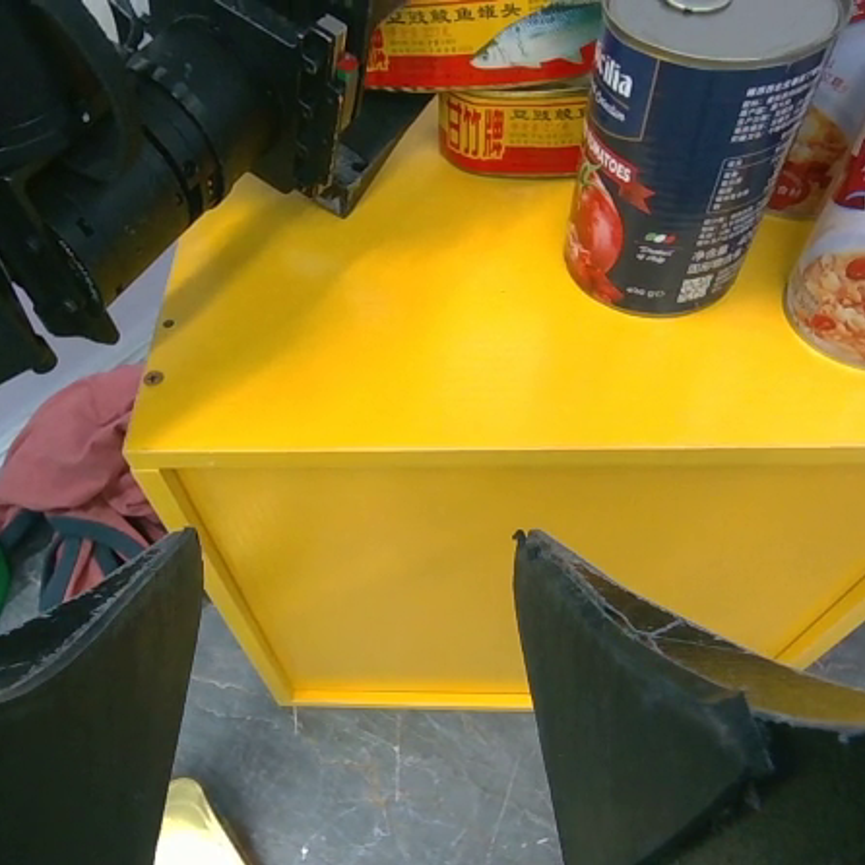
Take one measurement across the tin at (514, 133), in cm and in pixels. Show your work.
True size: about 4.1 cm
Endpoints: (511, 90), (518, 177)
Size in the image = sqrt((518 - 511)^2 + (177 - 90)^2) = 87 px
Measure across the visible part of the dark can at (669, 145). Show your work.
True size: about 6.5 cm
Endpoints: (587, 132), (780, 163)
Size in the image = sqrt((780 - 587)^2 + (163 - 132)^2) = 195 px
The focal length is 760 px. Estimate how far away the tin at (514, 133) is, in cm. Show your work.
Distance from the camera = focal length * true size / size in the image = 760 * 4.1 / 87 = 35.8 cm
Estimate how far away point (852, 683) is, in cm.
55.6
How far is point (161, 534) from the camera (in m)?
0.663
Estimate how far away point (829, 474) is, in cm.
29.2
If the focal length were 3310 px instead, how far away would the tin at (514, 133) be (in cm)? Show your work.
Distance from the camera = focal length * true size / size in the image = 3310 * 4.1 / 87 = 156.0 cm
